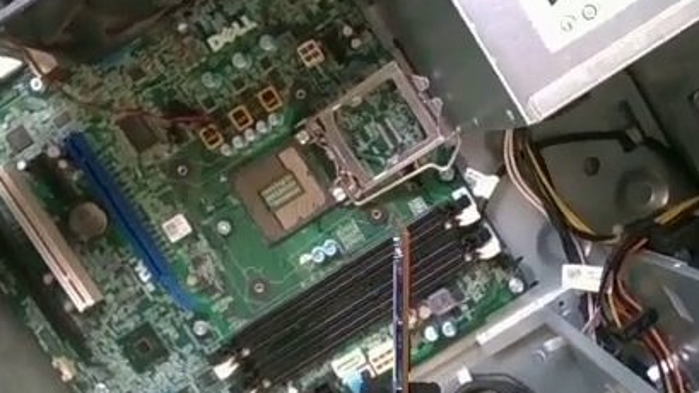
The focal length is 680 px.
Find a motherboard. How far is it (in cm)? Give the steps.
Pixel: (183, 204)
Edges: (36, 335), (425, 91)
Apparent span = sqrt((425 - 36)^2 + (335 - 91)^2) = 459 px
Real span ≈ 24.5 cm
Distance from the camera = focal length * real span / apparent span = 680 * 24.5 / 459 = 36.3 cm
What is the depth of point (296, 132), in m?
0.354
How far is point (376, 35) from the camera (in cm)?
35.4
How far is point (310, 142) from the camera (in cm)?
35.2
